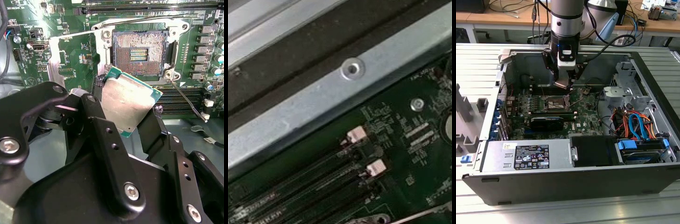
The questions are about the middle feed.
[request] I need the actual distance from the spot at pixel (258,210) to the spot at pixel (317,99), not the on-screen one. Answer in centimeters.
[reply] My estimate is 15.9 cm.
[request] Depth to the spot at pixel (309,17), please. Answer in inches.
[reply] I'd estimate 10.0 in.
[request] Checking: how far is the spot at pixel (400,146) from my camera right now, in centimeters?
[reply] About 23.7 cm.
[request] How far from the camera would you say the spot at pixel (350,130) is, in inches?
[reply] 9.3 in.
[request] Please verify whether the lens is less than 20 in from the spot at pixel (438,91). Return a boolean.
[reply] True
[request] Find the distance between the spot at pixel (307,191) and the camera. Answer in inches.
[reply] Its depth is about 9.2 in.
